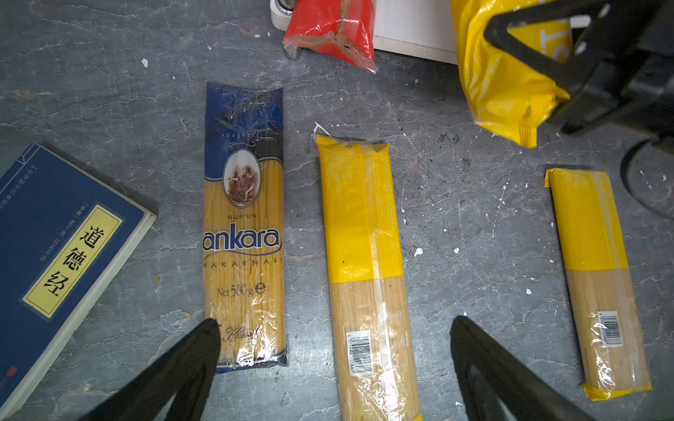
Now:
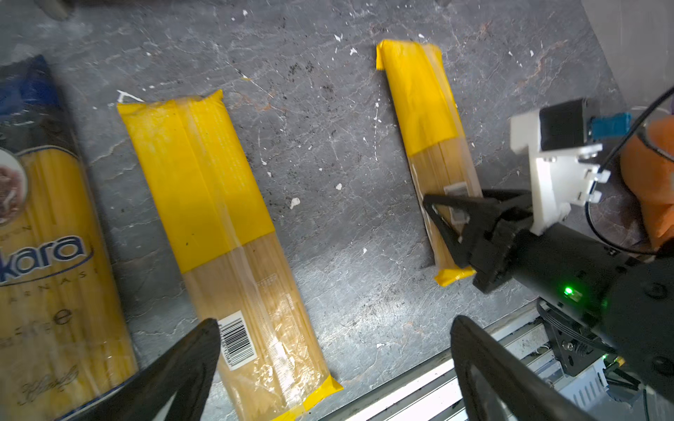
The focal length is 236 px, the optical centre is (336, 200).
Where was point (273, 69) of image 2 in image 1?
[427, 133]
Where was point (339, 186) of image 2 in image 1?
[456, 250]
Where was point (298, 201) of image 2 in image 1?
[421, 252]
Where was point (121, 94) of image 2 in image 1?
[316, 125]
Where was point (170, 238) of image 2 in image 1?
[331, 251]
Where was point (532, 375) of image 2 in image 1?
on the gripper
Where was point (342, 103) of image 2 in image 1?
[475, 178]
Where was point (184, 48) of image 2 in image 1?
[366, 100]
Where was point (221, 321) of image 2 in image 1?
[353, 333]
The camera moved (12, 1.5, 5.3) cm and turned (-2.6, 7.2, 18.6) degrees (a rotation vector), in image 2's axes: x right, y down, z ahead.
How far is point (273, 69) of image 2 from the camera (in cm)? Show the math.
In image 1: (427, 133)
Lens distortion: small, but non-square pixels can throw off triangulation
Depth by eye ≈ 27.0 cm
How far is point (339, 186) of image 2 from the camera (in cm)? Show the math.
In image 1: (456, 250)
Lens distortion: small
With the camera's turn undone = (456, 250) rotated by (2.6, -7.2, -18.6) degrees = (428, 203)
Shift in x = 428 - 339 = 89 px
Pixels from centre = 428 - 336 = 92 px
Depth = (focal length · move right - pixels from centre · move ahead) / shift = (236 · 12 - 92 · 5.3) / 89 = (2832 - 487.6) / 89 = 2344.4 / 89 = 26.3 cm
